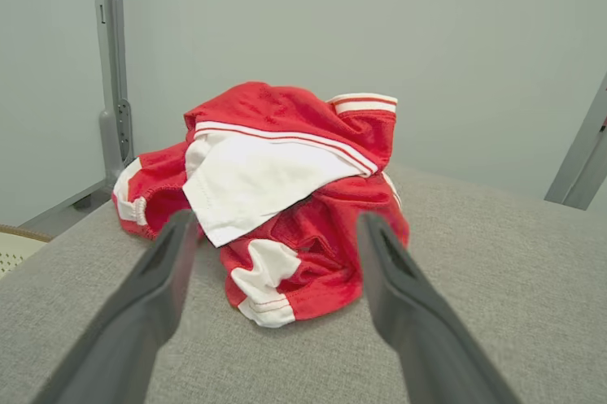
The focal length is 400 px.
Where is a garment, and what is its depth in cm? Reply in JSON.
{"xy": [272, 169], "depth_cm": 28.5}
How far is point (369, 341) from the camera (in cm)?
25.3
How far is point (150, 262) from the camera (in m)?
0.087
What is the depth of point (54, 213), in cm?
86.3
